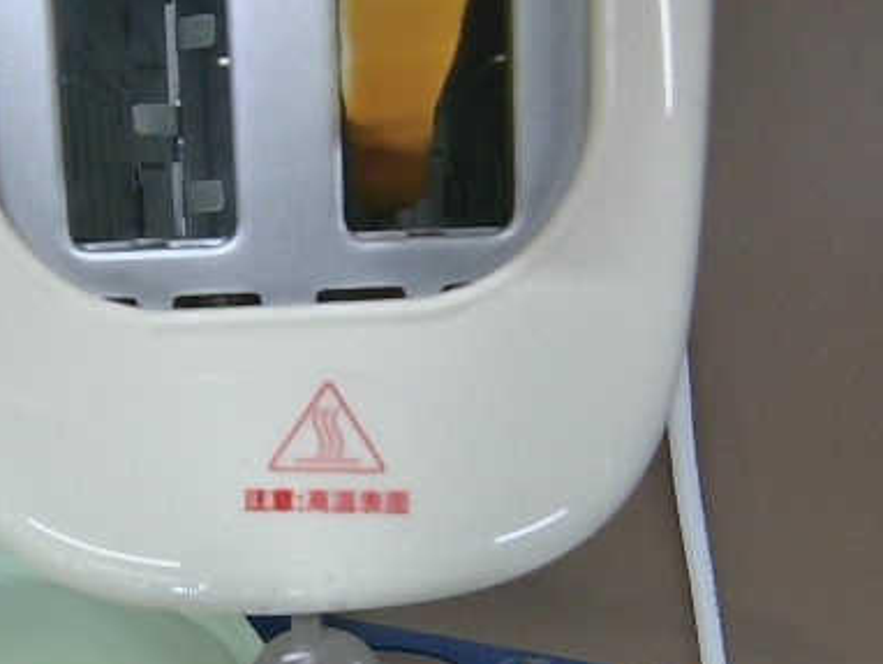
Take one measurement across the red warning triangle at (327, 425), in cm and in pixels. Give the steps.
Physical span ~ 1.3 cm
Edges: (327, 469), (329, 381)
Span in pixels = sqrt((329 - 327)**2 + (469 - 381)**2) = 88 px
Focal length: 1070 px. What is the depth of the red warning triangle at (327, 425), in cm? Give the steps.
Distance = focal length * physical span / span in pixels = 1070 * 1.3 / 88 = 15.8 cm
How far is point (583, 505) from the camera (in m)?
0.166
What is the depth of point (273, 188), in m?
0.161
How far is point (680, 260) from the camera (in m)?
0.160
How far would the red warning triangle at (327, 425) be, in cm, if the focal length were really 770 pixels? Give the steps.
Distance = focal length * physical span / span in pixels = 770 * 1.3 / 88 = 11.4 cm
